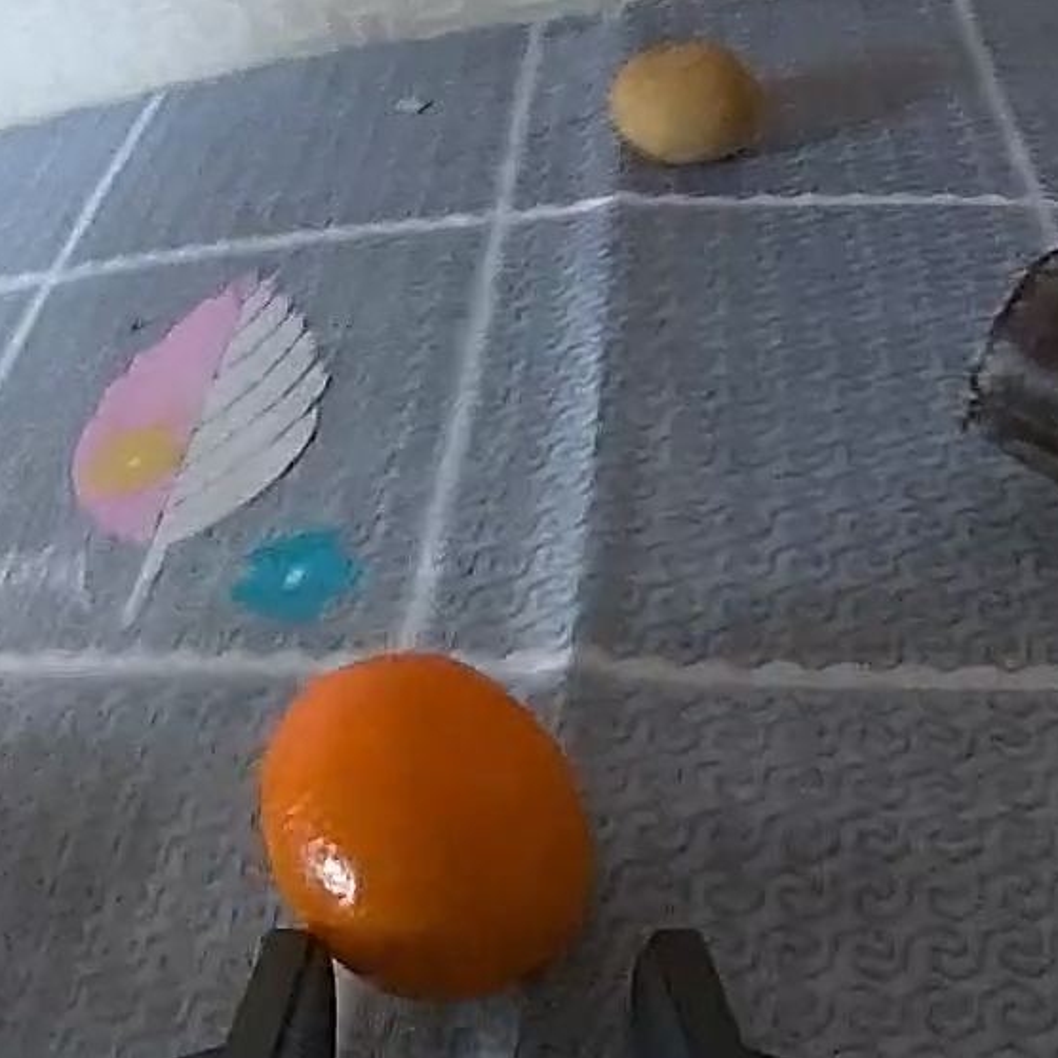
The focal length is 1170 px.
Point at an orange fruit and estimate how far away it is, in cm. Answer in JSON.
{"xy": [427, 838], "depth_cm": 11.6}
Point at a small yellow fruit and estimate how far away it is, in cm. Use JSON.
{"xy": [680, 99], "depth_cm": 20.4}
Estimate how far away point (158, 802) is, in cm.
16.2
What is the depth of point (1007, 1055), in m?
0.12
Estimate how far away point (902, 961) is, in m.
0.13
